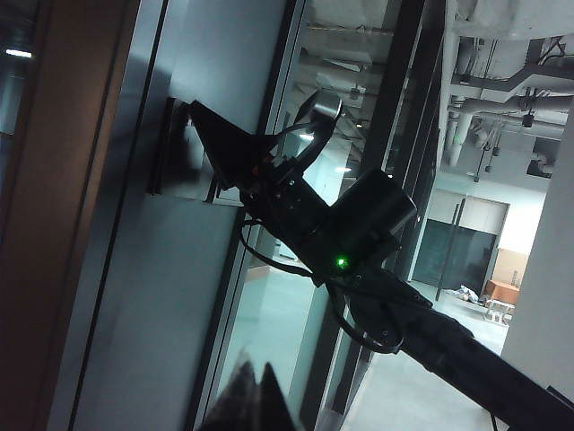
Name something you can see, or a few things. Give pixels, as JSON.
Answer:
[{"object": "wall panel", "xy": [171, 296]}, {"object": "switch plate", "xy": [179, 149]}]

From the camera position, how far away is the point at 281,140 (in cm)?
38.8

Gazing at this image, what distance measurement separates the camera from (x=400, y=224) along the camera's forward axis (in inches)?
15.13

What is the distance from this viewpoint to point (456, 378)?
0.374 meters

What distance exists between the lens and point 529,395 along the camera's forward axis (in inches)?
14.62

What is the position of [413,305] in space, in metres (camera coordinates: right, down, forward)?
(0.109, 0.081, 0.372)

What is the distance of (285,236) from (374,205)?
8.8 centimetres

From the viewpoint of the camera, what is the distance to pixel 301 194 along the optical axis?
37.6 cm

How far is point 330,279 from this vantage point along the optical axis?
38.1 cm

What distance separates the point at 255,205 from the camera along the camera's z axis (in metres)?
0.374

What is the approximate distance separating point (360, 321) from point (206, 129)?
224 mm

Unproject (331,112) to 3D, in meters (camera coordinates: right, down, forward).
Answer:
(0.036, -0.101, 0.396)

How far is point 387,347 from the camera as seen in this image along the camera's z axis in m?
0.370

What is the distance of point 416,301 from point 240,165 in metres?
0.206

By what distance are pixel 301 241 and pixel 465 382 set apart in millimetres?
197
